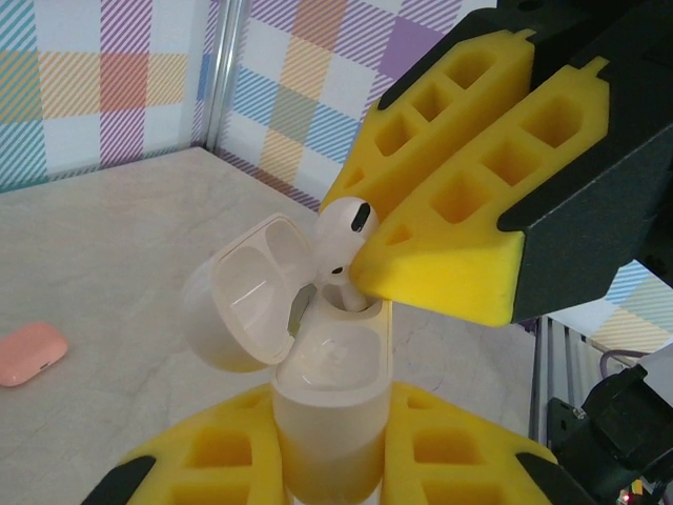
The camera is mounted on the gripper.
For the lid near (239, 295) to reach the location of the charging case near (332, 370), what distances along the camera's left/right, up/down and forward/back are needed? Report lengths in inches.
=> 0.7 in to the right, 0.5 in down and 0.2 in back
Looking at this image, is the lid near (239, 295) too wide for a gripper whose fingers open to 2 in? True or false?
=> False
